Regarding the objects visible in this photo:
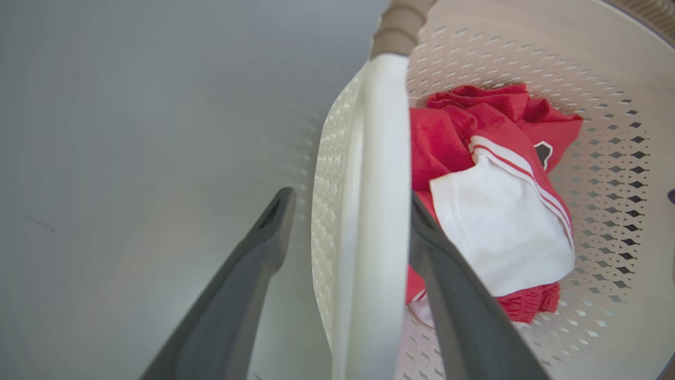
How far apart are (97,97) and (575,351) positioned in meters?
0.37

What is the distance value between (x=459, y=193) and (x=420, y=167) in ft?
0.09

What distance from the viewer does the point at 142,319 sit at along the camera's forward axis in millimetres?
176

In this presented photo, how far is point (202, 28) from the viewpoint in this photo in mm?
174

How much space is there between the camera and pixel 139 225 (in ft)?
0.56

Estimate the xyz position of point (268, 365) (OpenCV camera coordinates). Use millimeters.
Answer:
(-55, 150, 204)

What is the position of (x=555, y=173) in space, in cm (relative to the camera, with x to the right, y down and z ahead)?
(19.7, -0.7, 22.3)

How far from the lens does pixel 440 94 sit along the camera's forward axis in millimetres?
180

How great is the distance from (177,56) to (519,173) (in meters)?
0.23

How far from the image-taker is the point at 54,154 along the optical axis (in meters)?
0.15

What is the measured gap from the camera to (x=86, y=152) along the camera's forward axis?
0.514 feet

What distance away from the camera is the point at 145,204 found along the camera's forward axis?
171 millimetres

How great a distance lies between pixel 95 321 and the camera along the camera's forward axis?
0.542 ft

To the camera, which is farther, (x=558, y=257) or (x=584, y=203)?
(x=584, y=203)

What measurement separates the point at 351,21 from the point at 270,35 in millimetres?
69

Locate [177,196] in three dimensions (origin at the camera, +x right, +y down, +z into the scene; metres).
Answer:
(-0.111, 0.010, 0.178)

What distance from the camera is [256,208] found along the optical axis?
19.5 cm

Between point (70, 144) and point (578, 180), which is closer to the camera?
point (70, 144)

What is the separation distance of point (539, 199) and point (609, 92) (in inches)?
3.96

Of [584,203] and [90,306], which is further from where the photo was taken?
[584,203]

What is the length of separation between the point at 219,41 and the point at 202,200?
11.4 centimetres
